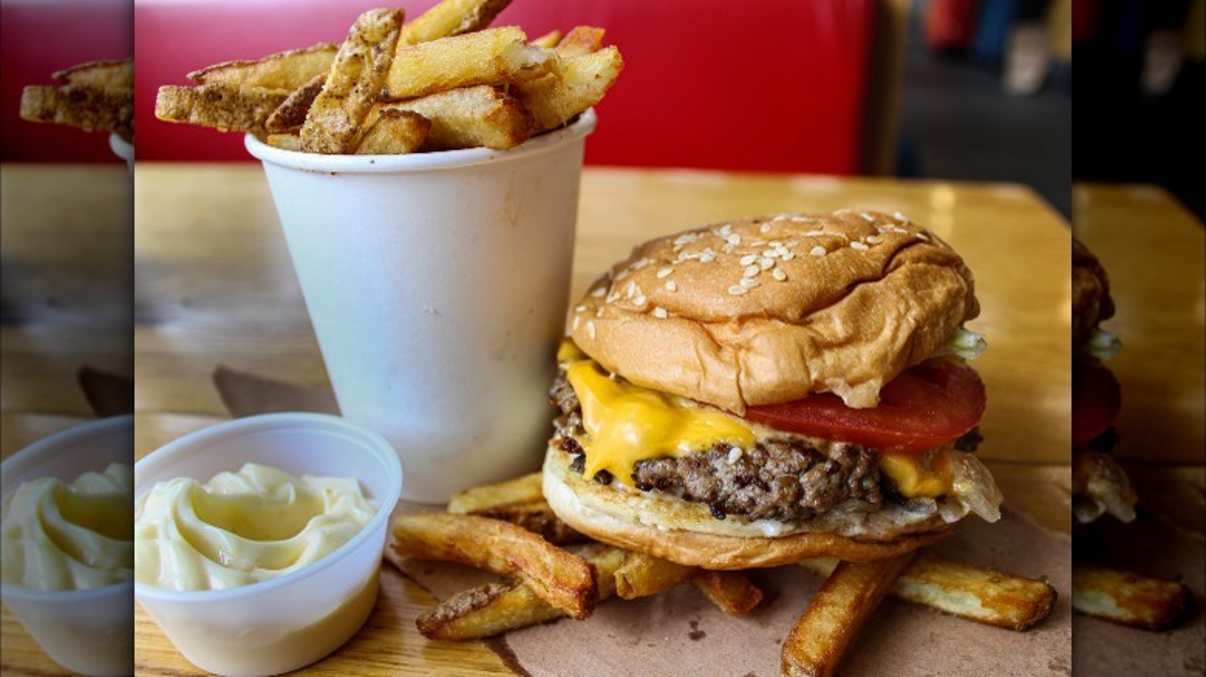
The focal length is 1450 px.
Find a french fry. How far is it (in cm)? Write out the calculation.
Location: (968, 591)
Opposite edges: (801, 563), (1052, 606)
Span in the image = √((1052 - 801)² + (606 - 563)²) = 255 px
True span ≈ 6.4 cm
Distance = focal length × true span / span in the image = 1450 × 6.4 / 255 = 36.4 cm
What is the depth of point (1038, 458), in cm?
44.3
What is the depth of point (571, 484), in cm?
37.7
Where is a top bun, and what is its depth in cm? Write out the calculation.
Location: (776, 309)
Opposite edges: (569, 328), (974, 291)
Span in the image = √((974 - 569)² + (328 - 291)²) = 407 px
True span ≈ 10.1 cm
Distance = focal length × true span / span in the image = 1450 × 10.1 / 407 = 36.0 cm
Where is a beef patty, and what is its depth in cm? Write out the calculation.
Location: (747, 473)
Opposite edges: (558, 436), (892, 495)
Span in the image = √((892 - 558)² + (495 - 436)²) = 339 px
True span ≈ 8.2 cm
Distance = focal length × true span / span in the image = 1450 × 8.2 / 339 = 35.1 cm
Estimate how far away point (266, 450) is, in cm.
39.2
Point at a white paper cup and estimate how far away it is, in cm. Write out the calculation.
Location: (438, 294)
Opposite edges: (407, 155), (481, 483)
Span in the image = √((481 - 407)² + (483 - 155)²) = 336 px
True span ≈ 9.1 cm
Distance = focal length × true span / span in the image = 1450 × 9.1 / 336 = 39.3 cm
